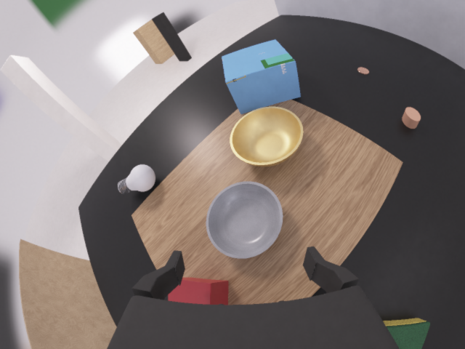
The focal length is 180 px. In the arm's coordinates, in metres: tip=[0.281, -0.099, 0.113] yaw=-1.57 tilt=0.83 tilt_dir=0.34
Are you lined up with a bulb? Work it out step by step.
Bulb: at (137, 179)
Spot straight below the gripper: (259, 262)
Offset right in the picture ≈ -0.172 m
Offset up in the picture ≈ 0.115 m
Picture right, in the arm's axes = (cos(yaw), sin(yaw)) = (cos(-1.57), sin(-1.57)) = (0.001, -1.000)
Picture up, in the arm's axes = (-sin(yaw), cos(yaw)) = (1.000, 0.001)
Move = offset right * picture right + offset up * picture up = -0.172 * (0.001, -1.000) + 0.115 * (1.000, 0.001) = (0.115, 0.172) m
New position = tip + move = (0.281, -0.099) + (0.115, 0.172) = (0.396, 0.073) m
Distance to move = sqrt(0.115^2 + 0.172^2) = 0.207 m
Lined up (within 0.02 m)? 0.207 >= 0.02, so no
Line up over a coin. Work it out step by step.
Coin: at (362, 70)
Spot straight below the gripper: (259, 262)
Offset right in the picture ≈ 0.240 m
Offset up in the picture ≈ 0.287 m
Picture right, in the arm's axes = (cos(yaw), sin(yaw)) = (cos(-1.57), sin(-1.57)) = (0.001, -1.000)
Picture up, in the arm's axes = (-sin(yaw), cos(yaw)) = (1.000, 0.001)
Move = offset right * picture right + offset up * picture up = 0.240 * (0.001, -1.000) + 0.287 * (1.000, 0.001) = (0.287, -0.240) m
New position = tip + move = (0.281, -0.099) + (0.287, -0.240) = (0.568, -0.339) m
Distance to move = sqrt(0.287^2 + (-0.240)^2) = 0.374 m
Lined up already (within 0.02 m)? 0.374 >= 0.02, so no
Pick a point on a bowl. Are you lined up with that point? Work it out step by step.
Bowl: at (244, 219)
Spot straight below the gripper: (259, 262)
Offset right in the picture ≈ -0.014 m
Offset up in the picture ≈ 0.050 m
Picture right, in the arm's axes = (cos(yaw), sin(yaw)) = (cos(-1.57), sin(-1.57)) = (0.001, -1.000)
Picture up, in the arm's axes = (-sin(yaw), cos(yaw)) = (1.000, 0.001)
Move = offset right * picture right + offset up * picture up = -0.014 * (0.001, -1.000) + 0.050 * (1.000, 0.001) = (0.050, 0.014) m
New position = tip + move = (0.281, -0.099) + (0.050, 0.014) = (0.331, -0.085) m
Distance to move = sqrt(0.050^2 + 0.014^2) = 0.052 m
Lined up (within 0.02 m)? 0.052 >= 0.02, so no
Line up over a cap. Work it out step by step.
Cap: at (410, 118)
Spot straight below the gripper: (259, 262)
Offset right in the picture ≈ 0.247 m
Offset up in the picture ≈ 0.141 m
Picture right, in the arm's axes = (cos(yaw), sin(yaw)) = (cos(-1.57), sin(-1.57)) = (0.001, -1.000)
Picture up, in the arm's axes = (-sin(yaw), cos(yaw)) = (1.000, 0.001)
Move = offset right * picture right + offset up * picture up = 0.247 * (0.001, -1.000) + 0.141 * (1.000, 0.001) = (0.141, -0.247) m
New position = tip + move = (0.281, -0.099) + (0.141, -0.247) = (0.422, -0.346) m
Distance to move = sqrt(0.141^2 + (-0.247)^2) = 0.284 m
Lined up already (within 0.02 m)? 0.284 >= 0.02, so no
